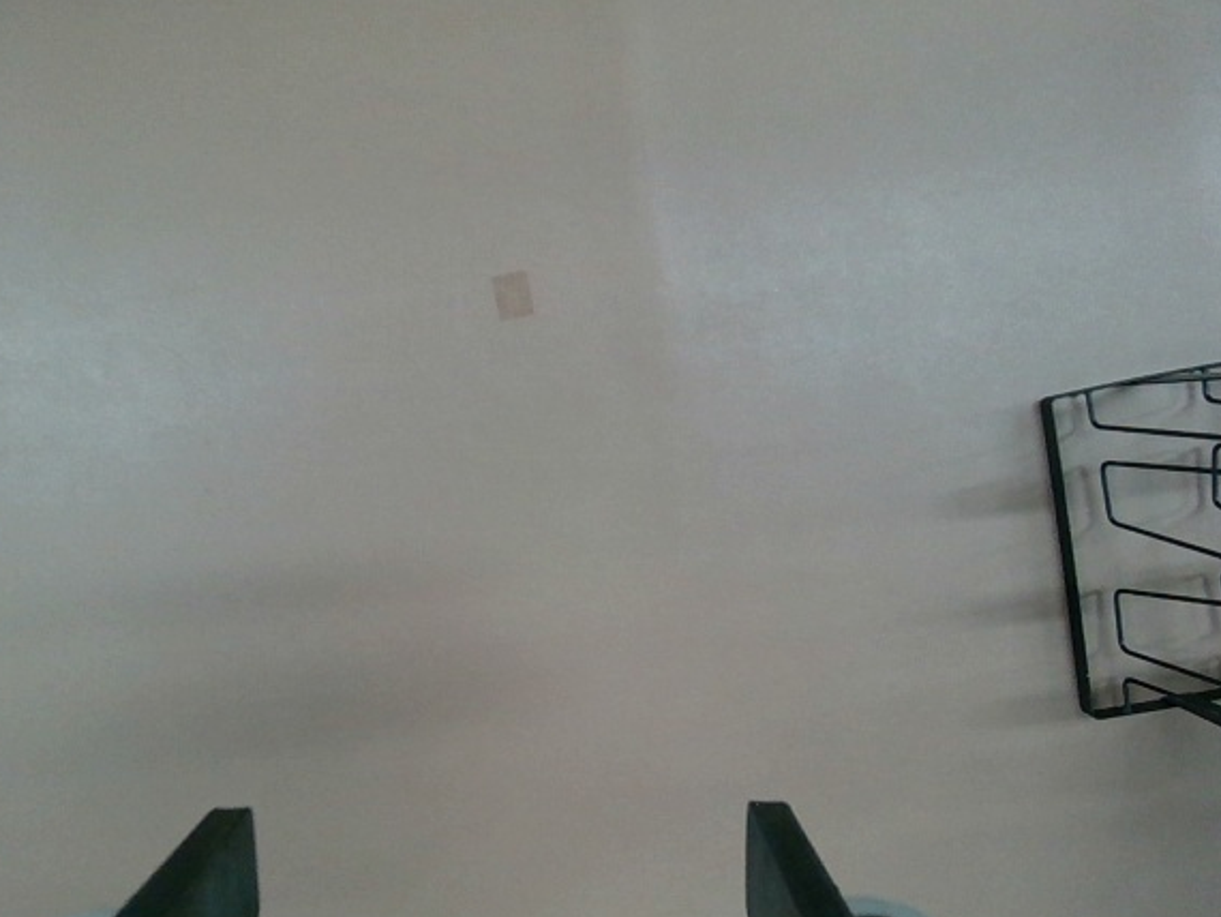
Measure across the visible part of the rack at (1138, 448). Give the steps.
Actual size ≈ 23.0 cm
Opposite edges: (1137, 378), (1137, 712)
Size in the image = 712 - 378 = 334 px
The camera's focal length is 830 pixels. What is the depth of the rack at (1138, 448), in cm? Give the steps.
Depth = focal length * actual size / size in the image = 830 * 23.0 / 334 = 57.2 cm
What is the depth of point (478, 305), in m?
0.558
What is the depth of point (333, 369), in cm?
56.6
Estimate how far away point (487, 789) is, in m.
0.595
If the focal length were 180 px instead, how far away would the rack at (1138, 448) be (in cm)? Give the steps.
Depth = focal length * actual size / size in the image = 180 * 23.0 / 334 = 12.4 cm
